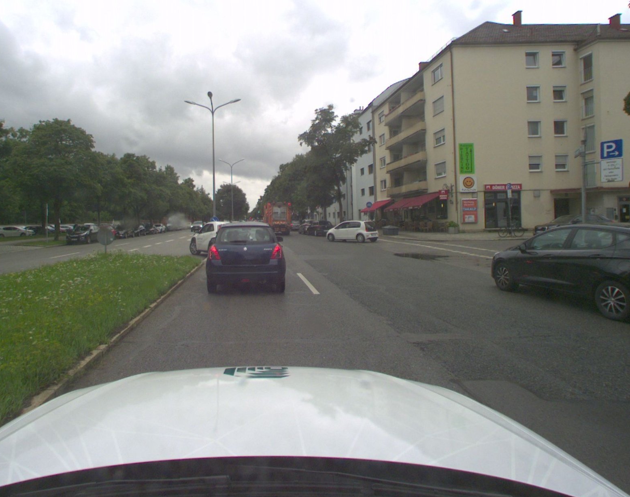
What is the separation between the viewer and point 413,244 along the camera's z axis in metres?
23.7

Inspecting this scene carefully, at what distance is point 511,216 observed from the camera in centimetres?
3380

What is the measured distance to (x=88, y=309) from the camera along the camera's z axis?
5.16 m

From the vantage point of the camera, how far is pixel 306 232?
135 ft

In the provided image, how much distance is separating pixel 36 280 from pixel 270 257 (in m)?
5.27

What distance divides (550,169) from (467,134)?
716cm

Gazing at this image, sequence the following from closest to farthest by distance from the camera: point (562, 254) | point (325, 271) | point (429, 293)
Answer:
point (562, 254) → point (429, 293) → point (325, 271)

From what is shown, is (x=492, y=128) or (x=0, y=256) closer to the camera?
(x=0, y=256)

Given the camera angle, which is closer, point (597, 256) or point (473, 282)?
point (597, 256)

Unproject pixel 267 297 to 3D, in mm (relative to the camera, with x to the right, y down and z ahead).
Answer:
(-1010, 966, 7867)

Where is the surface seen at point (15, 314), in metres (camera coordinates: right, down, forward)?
(-4.30, 0.96, 5.09)

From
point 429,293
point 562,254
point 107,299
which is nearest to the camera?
point 107,299

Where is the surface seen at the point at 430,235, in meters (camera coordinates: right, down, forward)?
(8.31, -1.05, 31.41)

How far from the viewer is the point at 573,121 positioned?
3414 centimetres

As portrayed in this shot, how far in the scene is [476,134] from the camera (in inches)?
1292

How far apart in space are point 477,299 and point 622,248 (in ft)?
7.39

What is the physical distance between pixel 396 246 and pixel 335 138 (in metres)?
18.3

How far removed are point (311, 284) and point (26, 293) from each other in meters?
5.85

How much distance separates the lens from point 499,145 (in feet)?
109

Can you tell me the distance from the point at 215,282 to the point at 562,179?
34317mm

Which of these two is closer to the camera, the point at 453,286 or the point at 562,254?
the point at 562,254

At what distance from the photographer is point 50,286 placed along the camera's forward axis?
7.56 m

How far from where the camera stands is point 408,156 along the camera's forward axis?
41.9m
